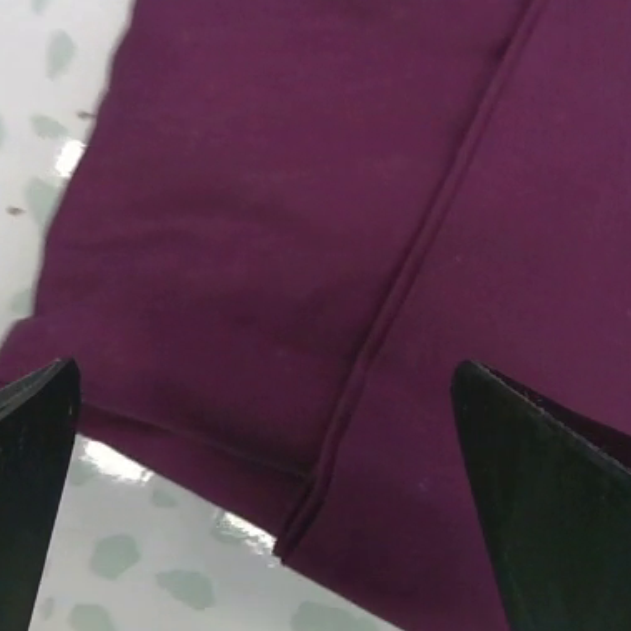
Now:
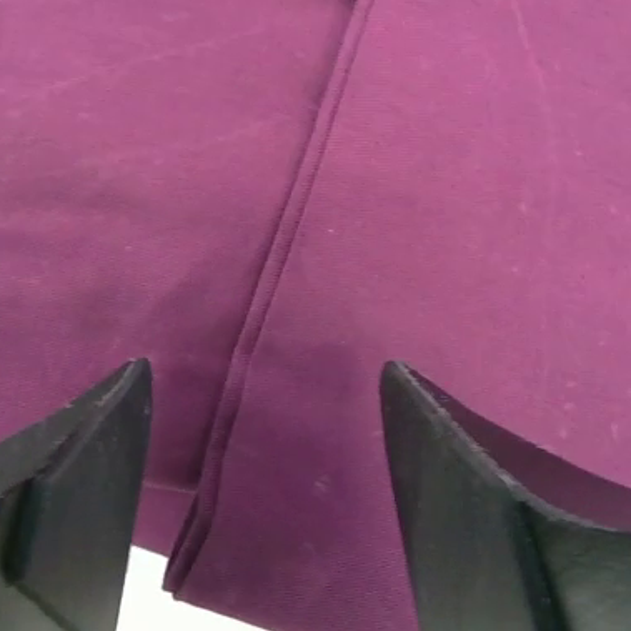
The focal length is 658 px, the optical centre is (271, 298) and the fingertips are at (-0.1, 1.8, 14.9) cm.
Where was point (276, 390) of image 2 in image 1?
[393, 395]
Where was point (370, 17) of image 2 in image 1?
[515, 71]
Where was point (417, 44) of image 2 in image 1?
[556, 97]
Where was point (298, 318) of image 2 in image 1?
[420, 334]
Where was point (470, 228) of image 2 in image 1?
[590, 270]
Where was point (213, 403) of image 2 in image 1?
[334, 400]
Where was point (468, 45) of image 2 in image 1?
[605, 102]
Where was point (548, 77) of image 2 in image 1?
out of view
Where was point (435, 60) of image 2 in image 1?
[572, 113]
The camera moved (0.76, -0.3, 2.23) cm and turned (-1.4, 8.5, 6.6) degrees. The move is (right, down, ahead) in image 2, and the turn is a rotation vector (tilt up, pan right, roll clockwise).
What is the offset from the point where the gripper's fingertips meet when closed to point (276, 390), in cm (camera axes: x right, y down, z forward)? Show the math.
Match in image 1: (393, 395)
Lens distortion: small
Corrected for the turn = (393, 395) rotated by (1.4, -8.5, -6.6) degrees = (303, 368)
Shift in x = 303 - 276 = 27 px
Pixels from centre = 303 - 271 = 32 px
Depth = (focal length × move right - pixels from centre × move ahead) / shift = (658 × 0.76 - 32 × 2.23) / 27 = (500.08 - 71.36) / 27 = 428.72 / 27 = 15.9 cm
Right of the camera = (x - centre x) × depth / focal length = (276 - 271) × 15.9 / 658 = 0.1 cm
Down from the camera = (y - centre y) × depth / focal length = (390 - 298) × 15.9 / 658 = 2.2 cm
From the fingertips = (right, down, depth) - fingertips = (0.1, 2.2, 15.9) - (-0.1, 1.8, 14.9) = (0.2, 0.4, 1.0) cm
Is that point where the fingertips would close? maybe
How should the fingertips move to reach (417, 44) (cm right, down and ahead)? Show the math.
Match in image 1: (556, 97)
Lens distortion: small
Corrected for the turn = (556, 97) rotated by (1.4, -8.5, -6.6) degrees = (424, 65)
Shift in y = 65 - 44 = 21 px
Pixels from centre = 65 - 298 = -233 px
Depth = (focal length × move down - pixels from centre × move ahead) / shift = (658 × (-0.3) - (-233) × 2.23) / 21 = (-197.4 - (-519.59)) / 21 = 322.19 / 21 = 15.3 cm
Right of the camera = (x - centre x) × depth / focal length = (417 - 271) × 15.3 / 658 = 3.4 cm
Down from the camera = (y - centre y) × depth / focal length = (44 - 298) × 15.3 / 658 = -5.9 cm
From the fingertips = (right, down, depth) - fingertips = (3.4, -5.9, 15.3) - (-0.1, 1.8, 14.9) = (3.5, -7.7, 0.4) cm
Is that point where the fingertips would close? no
